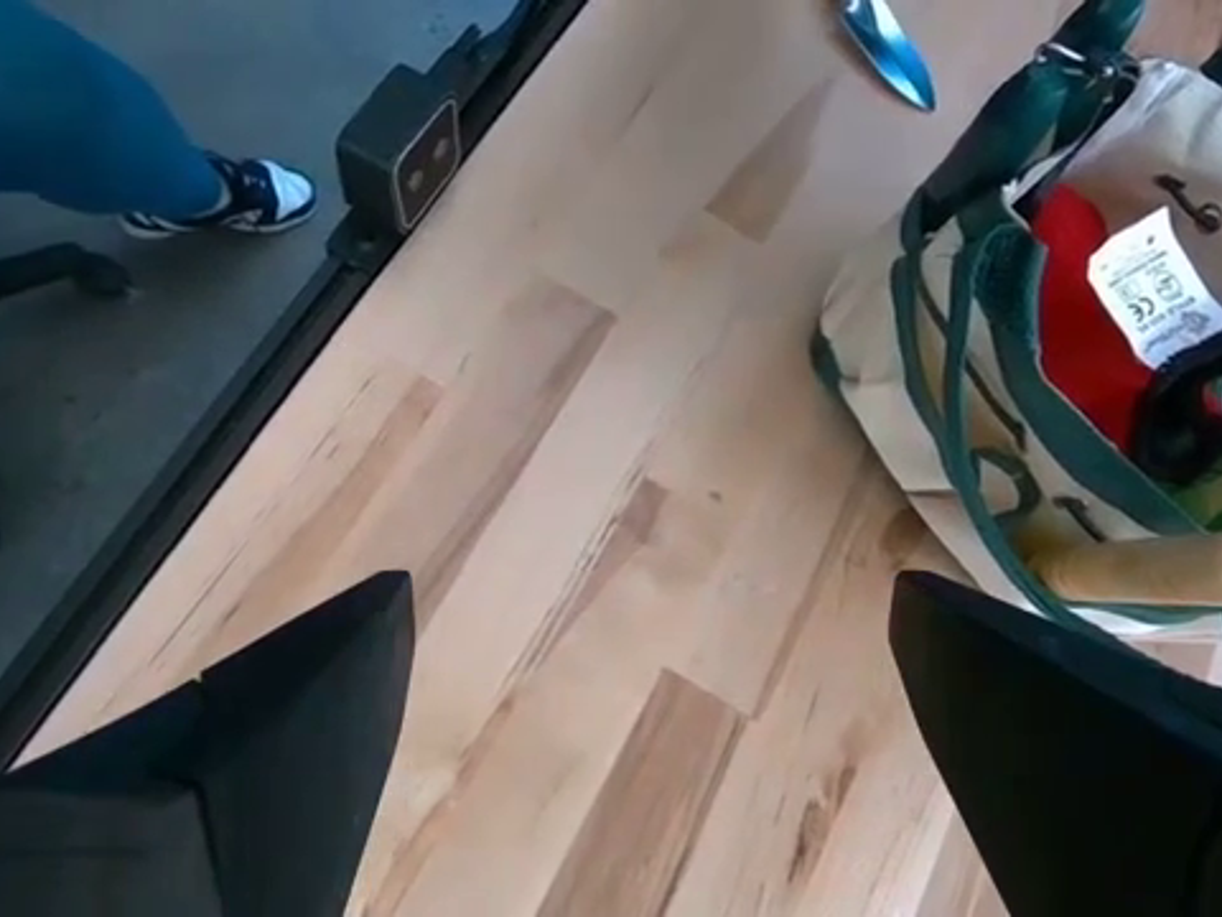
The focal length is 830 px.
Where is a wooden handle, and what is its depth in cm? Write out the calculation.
Position in the image: (1159, 571)
Edges: (1158, 538), (1158, 604)
Size in pixels = 604 - 538 = 66 px
Actual size ~ 1.7 cm
Distance from the camera = focal length * actual size / size in pixels = 830 * 1.7 / 66 = 21.4 cm
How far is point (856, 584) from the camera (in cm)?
35.1
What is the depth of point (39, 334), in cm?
120.0
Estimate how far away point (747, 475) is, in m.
0.355
